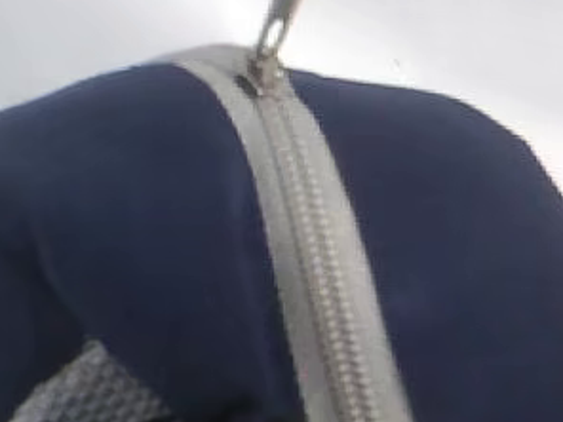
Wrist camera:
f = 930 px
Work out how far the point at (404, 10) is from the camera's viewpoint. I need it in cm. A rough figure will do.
Somewhere near 41 cm.
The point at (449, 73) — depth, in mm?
Around 421 mm.
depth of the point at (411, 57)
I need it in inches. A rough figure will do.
About 16 in.
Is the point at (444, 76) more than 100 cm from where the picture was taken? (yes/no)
No
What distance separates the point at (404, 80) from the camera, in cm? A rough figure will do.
Close to 41 cm.
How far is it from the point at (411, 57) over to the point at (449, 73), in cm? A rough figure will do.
Around 2 cm, point to point.
